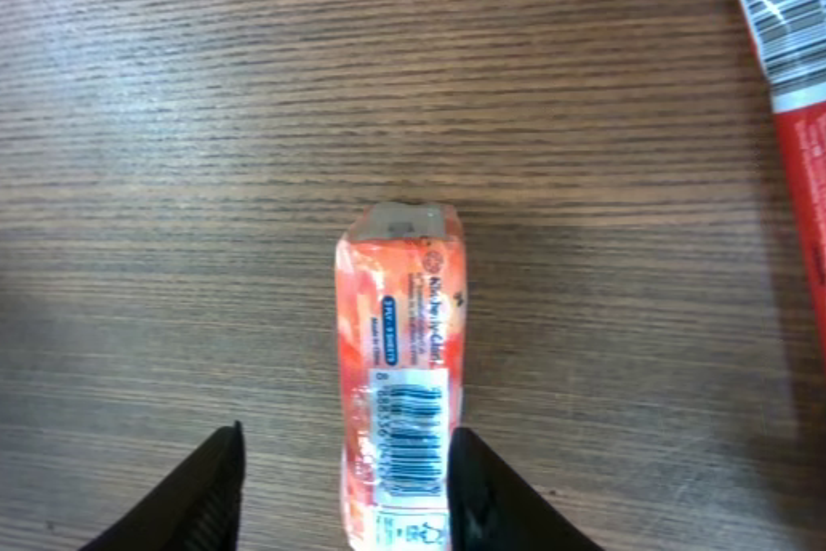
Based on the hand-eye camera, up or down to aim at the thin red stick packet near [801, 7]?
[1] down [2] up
[2]
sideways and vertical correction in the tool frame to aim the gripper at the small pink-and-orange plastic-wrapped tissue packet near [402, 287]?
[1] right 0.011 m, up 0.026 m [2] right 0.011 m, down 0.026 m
[1]
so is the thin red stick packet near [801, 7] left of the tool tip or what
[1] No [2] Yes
[1]
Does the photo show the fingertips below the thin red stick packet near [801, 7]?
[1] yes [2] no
[1]
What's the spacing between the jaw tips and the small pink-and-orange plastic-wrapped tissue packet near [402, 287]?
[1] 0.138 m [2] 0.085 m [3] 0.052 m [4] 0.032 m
[4]
